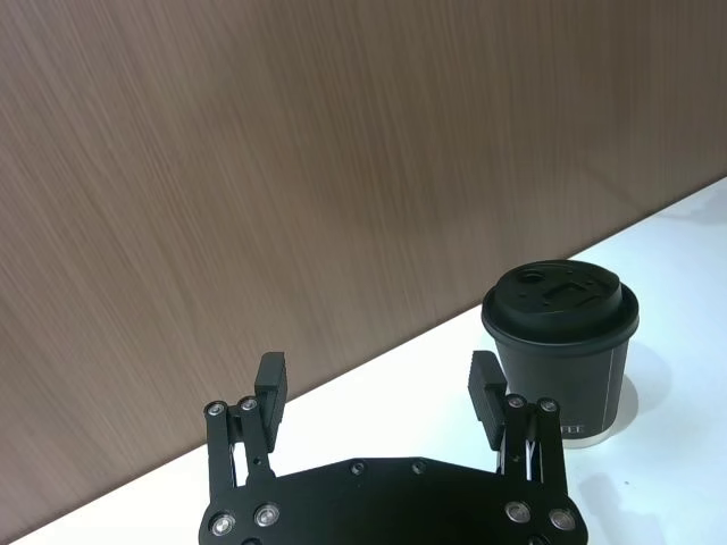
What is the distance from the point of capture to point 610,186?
51.7 cm

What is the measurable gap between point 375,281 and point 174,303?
0.573 ft

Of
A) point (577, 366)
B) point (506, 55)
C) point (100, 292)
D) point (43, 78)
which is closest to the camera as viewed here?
point (577, 366)

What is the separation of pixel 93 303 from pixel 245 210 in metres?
0.13

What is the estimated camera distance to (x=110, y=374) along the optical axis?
0.34 m

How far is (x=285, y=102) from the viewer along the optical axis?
0.34 metres

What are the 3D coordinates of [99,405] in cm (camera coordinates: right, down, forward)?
(-20.6, 10.3, 34.6)

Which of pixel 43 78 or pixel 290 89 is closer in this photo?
pixel 43 78

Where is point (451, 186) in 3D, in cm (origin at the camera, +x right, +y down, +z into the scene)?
(8.4, -8.3, 42.4)

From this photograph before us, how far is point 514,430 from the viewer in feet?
0.49

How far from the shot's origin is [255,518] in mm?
117

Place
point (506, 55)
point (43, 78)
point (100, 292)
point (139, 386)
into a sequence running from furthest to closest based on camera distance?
point (506, 55) → point (139, 386) → point (100, 292) → point (43, 78)

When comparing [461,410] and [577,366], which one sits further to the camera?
[461,410]

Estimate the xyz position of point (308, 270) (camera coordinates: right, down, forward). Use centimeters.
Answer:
(-4.7, -0.4, 38.7)

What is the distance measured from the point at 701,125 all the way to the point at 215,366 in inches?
24.92

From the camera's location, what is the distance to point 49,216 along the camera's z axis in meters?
0.30

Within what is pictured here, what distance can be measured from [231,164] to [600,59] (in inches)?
15.28

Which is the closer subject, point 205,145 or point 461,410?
point 205,145

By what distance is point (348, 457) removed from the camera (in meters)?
0.34

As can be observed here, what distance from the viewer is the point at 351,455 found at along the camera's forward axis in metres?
0.34

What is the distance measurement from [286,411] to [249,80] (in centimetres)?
27.8

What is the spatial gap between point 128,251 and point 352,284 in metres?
0.18

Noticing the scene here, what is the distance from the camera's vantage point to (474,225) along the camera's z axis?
0.45 meters
